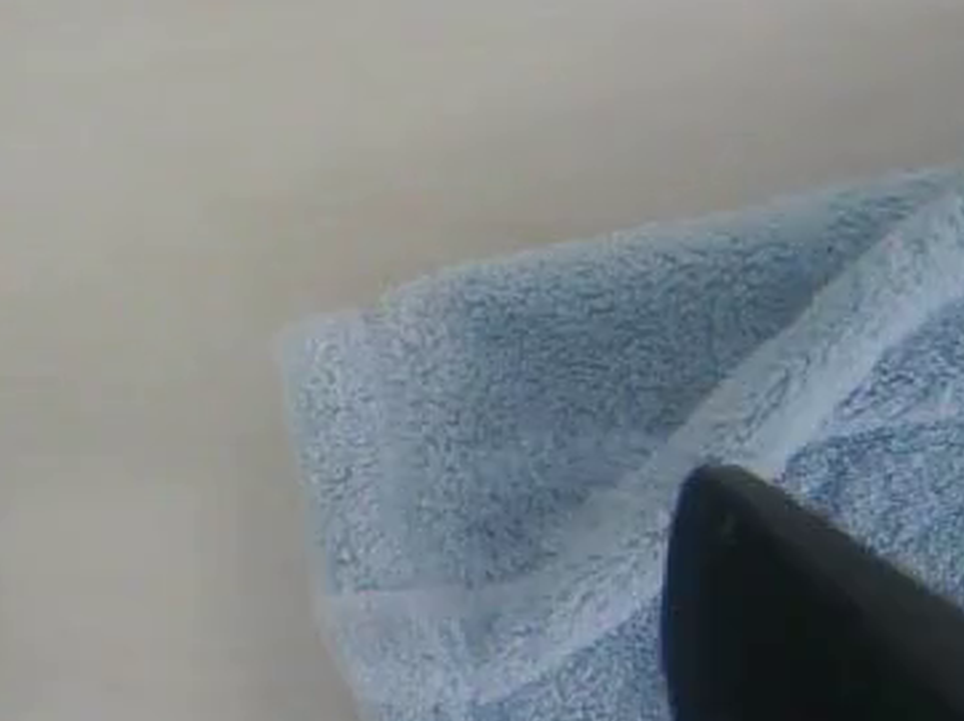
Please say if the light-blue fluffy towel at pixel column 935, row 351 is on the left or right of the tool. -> Easy: right.
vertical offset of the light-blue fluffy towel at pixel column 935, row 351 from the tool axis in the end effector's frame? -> You'd move 27 millimetres down.
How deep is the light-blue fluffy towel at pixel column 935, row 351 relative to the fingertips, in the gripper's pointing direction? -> Around 125 millimetres to go.
